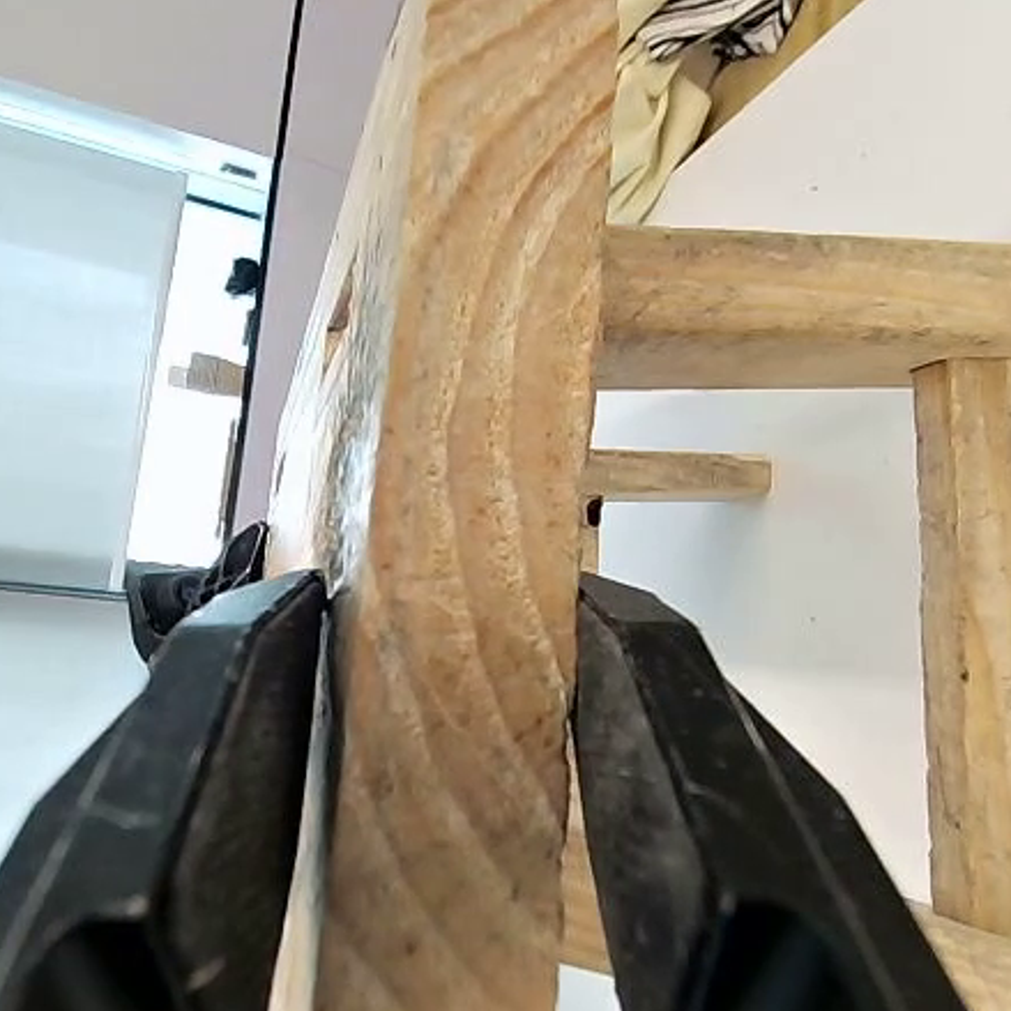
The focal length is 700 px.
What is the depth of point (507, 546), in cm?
8.2
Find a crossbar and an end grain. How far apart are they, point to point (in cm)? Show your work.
Crossbar: at (993, 659), depth ≈ 11.0 cm
End grain: at (461, 567), depth ≈ 8.1 cm
Difference in the image plane ≈ 8.6 cm
Depth difference = 11.0 - 8.1 = 2.9 cm
Distance = sqrt(difference in the image plane^2 + depth difference^2) = sqrt(8.6^2 + 2.9^2) = 9.1 cm
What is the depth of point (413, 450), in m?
0.082
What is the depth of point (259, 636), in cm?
7.7
